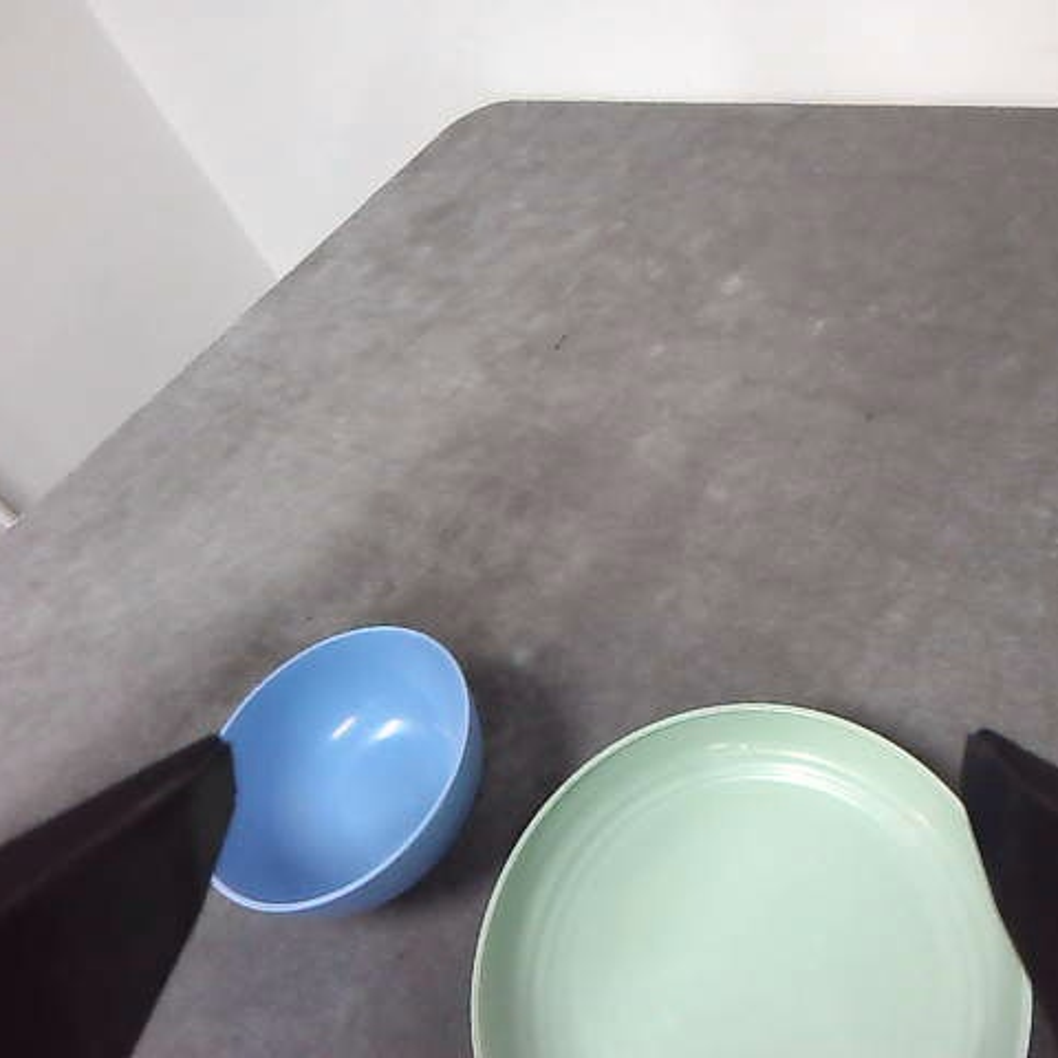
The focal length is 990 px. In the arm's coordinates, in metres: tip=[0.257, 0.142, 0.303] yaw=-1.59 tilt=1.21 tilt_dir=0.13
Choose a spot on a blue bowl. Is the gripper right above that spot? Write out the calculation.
Blue bowl: at (349, 768)
Spot straight below the gripper: below the image
Offset right in the image ≈ -0.228 m
Offset up in the image ≈ 0.204 m
Image right, in the arm's axes = (cos(yaw), sin(yaw)) = (cos(-1.59), sin(-1.59)) = (-0.019, -1.000)
Image up, in the arm's axes = (-sin(yaw), cos(yaw)) = (1.000, -0.019)
Move = offset right * image right + offset up * image up = -0.228 * (-0.019, -1.000) + 0.204 * (1.000, -0.019) = (0.208, 0.224) m
Goal = tip + move = (0.257, 0.142) + (0.208, 0.224) = (0.465, 0.366) m
Distance to move = sqrt(0.208^2 + 0.224^2) = 0.306 m
Lined up (within 0.02 m)? 0.306 >= 0.02, so no
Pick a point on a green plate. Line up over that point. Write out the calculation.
Green plate: at (750, 893)
Spot straight below the gripper: below the image
Offset right in the image ≈ -0.040 m
Offset up in the image ≈ 0.113 m
Image right, in the arm's axes = (cos(yaw), sin(yaw)) = (cos(-1.59), sin(-1.59)) = (-0.019, -1.000)
Image up, in the arm's axes = (-sin(yaw), cos(yaw)) = (1.000, -0.019)
Move = offset right * image right + offset up * image up = -0.040 * (-0.019, -1.000) + 0.113 * (1.000, -0.019) = (0.114, 0.038) m
Goal = tip + move = (0.257, 0.142) + (0.114, 0.038) = (0.371, 0.180) m
Distance to move = sqrt(0.114^2 + 0.038^2) = 0.120 m
Lined up before moving (within 0.02 m)? 0.120 >= 0.02, so no
